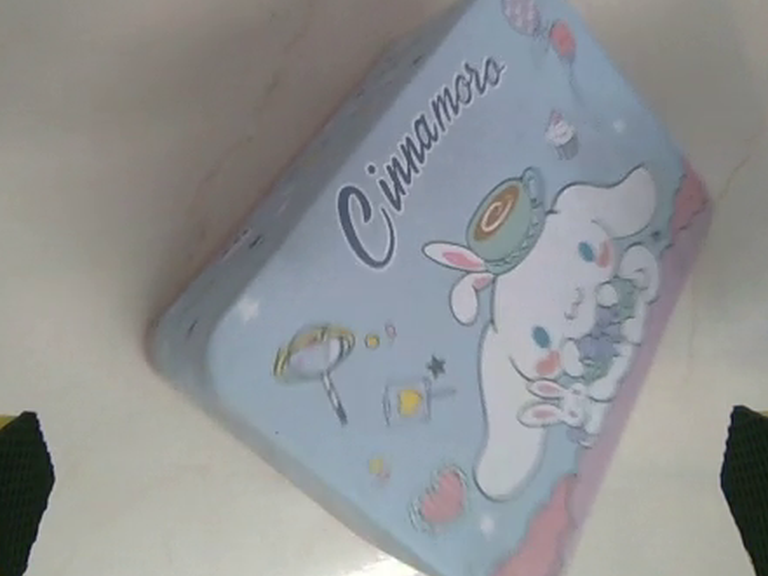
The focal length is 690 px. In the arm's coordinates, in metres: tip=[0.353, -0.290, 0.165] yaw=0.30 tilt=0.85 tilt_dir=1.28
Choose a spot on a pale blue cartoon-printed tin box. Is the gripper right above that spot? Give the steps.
Pale blue cartoon-printed tin box: at (425, 329)
Where the gripper would land: (210, 411)
Gap right in the image ≈ 0.058 m
Gap up in the image ≈ 0.019 m
Image right, in the arm's axes = (cos(yaw), sin(yaw)) = (cos(0.30), sin(0.30)) = (0.955, 0.296)
Image up, in the arm's axes = (-sin(yaw), cos(yaw)) = (-0.296, 0.955)
Move = gap right · image right + gap up · image up = 0.058 · (0.955, 0.296) + 0.019 · (-0.296, 0.955) = (0.050, 0.035) m
New position = tip + move = (0.353, -0.290) + (0.050, 0.035) = (0.403, -0.255) m
Length of the move = √(0.050² + 0.035²) = 0.061 m
Lined up (within 0.02 m)? 0.061 ≥ 0.02, so no
